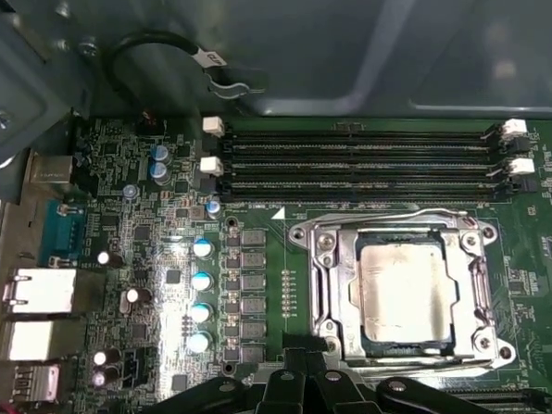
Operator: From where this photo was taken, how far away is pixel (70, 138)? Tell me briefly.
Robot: Estimated at 189 millimeters.
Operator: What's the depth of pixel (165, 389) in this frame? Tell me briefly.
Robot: Somewhere near 161 millimeters.
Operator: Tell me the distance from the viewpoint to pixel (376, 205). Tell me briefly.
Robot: The depth is 184 millimeters.
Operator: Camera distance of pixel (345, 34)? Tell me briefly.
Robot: Somewhere near 145 millimeters.
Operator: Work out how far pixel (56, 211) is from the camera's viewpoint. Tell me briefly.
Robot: Its depth is about 172 millimeters.
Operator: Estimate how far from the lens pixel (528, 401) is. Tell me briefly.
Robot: Looks like 160 millimeters.
